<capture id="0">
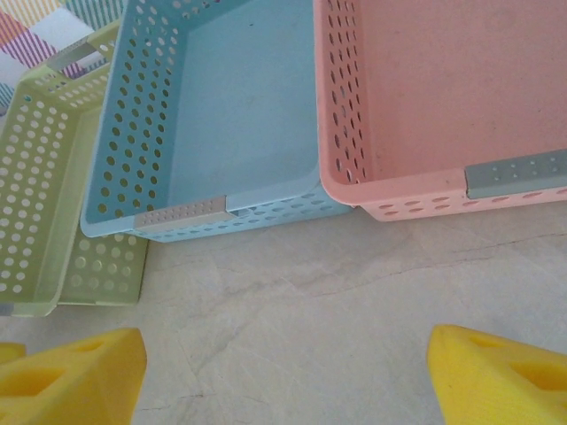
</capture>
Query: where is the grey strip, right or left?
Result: right
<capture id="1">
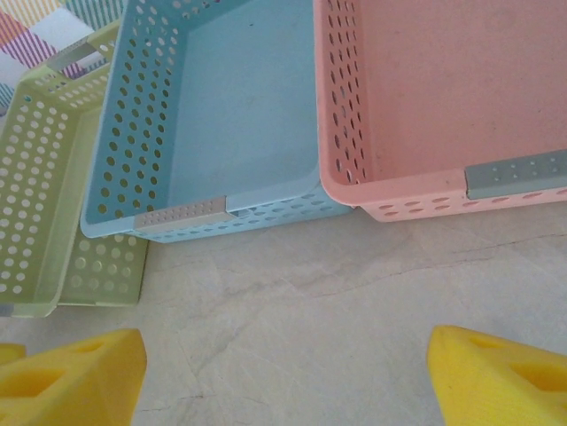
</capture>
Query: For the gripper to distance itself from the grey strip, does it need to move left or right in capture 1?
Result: left
